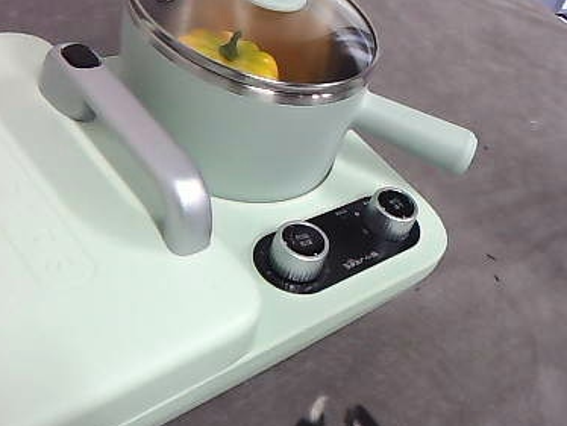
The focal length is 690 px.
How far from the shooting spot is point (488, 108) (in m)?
0.73

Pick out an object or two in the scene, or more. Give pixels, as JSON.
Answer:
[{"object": "pumpkin", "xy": [229, 55]}]

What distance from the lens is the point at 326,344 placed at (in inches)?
17.63

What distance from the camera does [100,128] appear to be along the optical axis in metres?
0.40

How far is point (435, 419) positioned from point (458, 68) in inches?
18.25

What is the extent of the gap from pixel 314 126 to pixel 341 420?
0.18 meters

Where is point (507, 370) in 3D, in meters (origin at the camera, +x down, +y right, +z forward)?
(0.112, 0.158, 0.472)

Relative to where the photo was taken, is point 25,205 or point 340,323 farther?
point 340,323

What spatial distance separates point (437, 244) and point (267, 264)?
13.0 cm

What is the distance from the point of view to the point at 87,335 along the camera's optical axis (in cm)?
31.0

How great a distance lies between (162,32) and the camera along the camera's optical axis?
38.3 cm

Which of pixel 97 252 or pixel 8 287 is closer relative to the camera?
pixel 8 287

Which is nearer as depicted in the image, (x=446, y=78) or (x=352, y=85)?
(x=352, y=85)

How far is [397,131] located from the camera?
1.489ft

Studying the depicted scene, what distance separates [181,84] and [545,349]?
0.32 metres

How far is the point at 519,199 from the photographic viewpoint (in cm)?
62.8

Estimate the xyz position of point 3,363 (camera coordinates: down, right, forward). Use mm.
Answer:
(63, -116, 293)

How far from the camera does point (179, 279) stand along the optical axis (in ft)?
1.13
